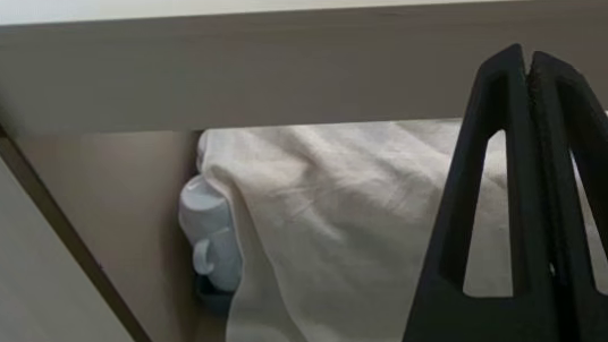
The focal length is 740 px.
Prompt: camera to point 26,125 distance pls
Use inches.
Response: 22.1in

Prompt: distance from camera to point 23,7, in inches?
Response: 19.5in

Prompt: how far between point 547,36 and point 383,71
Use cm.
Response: 10.6cm

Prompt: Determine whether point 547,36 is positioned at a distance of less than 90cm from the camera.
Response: Yes

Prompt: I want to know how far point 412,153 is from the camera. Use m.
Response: 0.769m

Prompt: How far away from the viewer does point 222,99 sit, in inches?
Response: 20.1in

